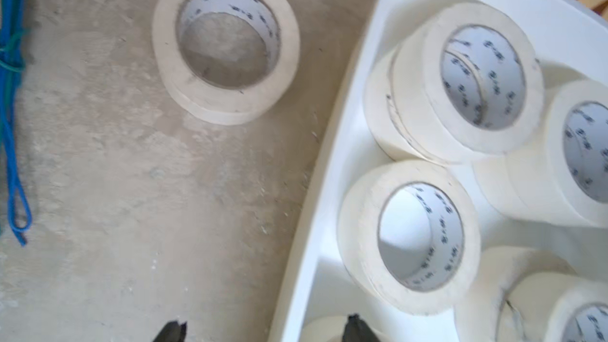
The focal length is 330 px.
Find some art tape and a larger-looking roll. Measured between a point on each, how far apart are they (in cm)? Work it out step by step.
Art tape: at (596, 134), depth: about 30.2 cm
Larger-looking roll: at (487, 114), depth: about 28.4 cm
Difference in the image plane: about 11.6 cm
Depth difference = 30.2 - 28.4 = 1.8 cm
Straight-line distance = sqrt(difference in the image plane^2 + depth difference^2) = sqrt(11.6^2 + 1.8^2) = 11.7 cm
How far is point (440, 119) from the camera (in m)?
0.235
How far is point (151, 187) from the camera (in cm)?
25.3
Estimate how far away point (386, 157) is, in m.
0.302
